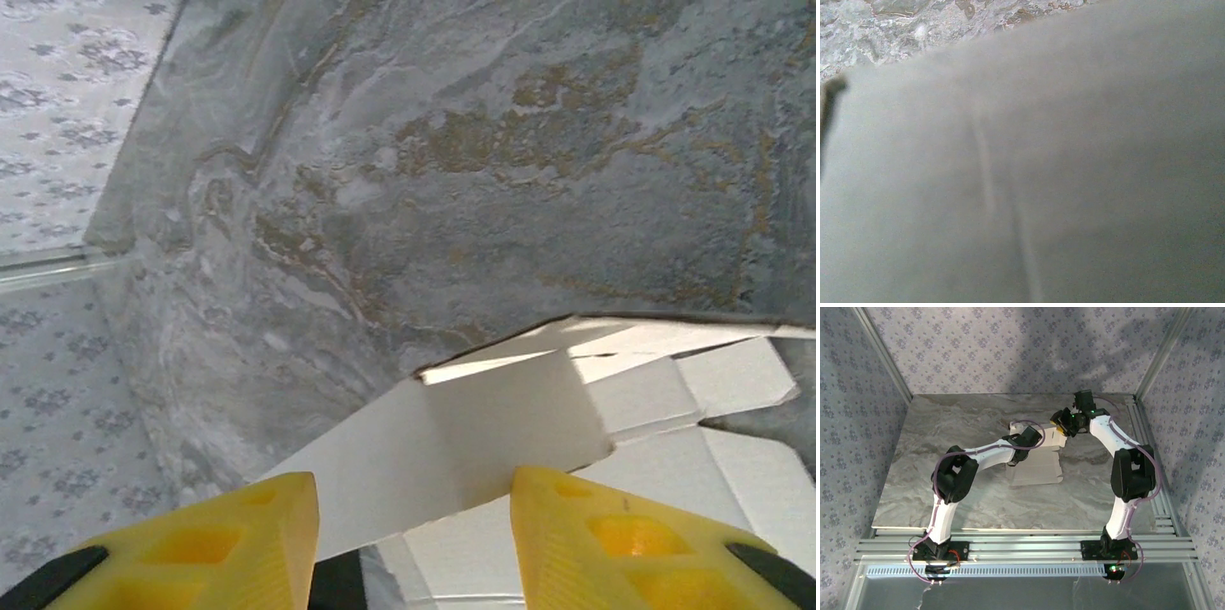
Prompt: Q: in the gripper's frame, how should the end effector translate to align with the paper box at <510, 426>?
Response: Right 0.8 inches, up 0.3 inches

Prompt: In the direction the gripper is pointing, how far off is the paper box at <510, 426>?
Response: 0.4 inches

